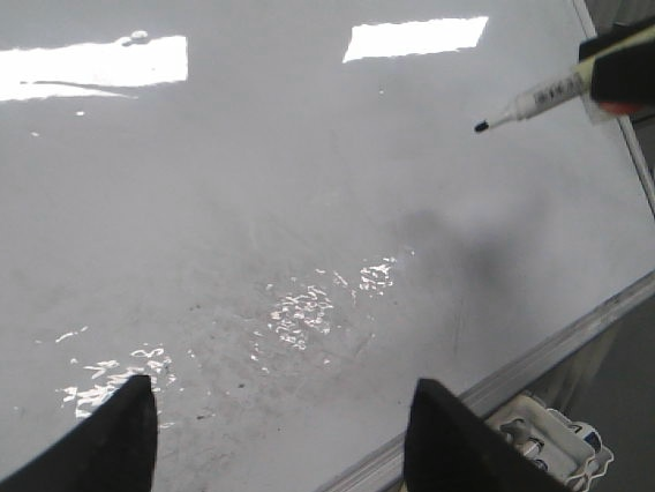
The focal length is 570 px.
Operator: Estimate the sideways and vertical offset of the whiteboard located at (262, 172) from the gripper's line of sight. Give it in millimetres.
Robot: left 10, up 4
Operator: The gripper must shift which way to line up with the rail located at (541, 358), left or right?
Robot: right
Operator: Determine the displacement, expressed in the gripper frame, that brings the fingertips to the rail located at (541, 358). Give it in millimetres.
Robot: right 188, down 145, forward 263
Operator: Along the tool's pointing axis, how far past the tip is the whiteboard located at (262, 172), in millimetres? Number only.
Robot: 211
